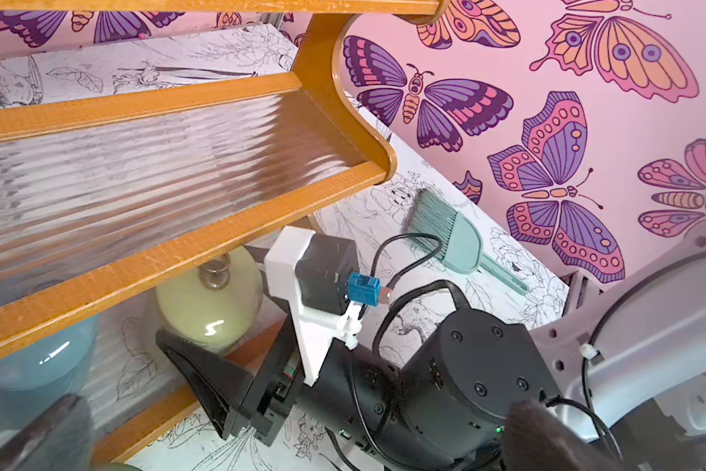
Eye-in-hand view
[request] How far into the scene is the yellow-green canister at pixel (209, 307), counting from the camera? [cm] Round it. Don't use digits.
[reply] Twenty-nine centimetres
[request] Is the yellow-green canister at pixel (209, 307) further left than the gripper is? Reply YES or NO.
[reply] YES
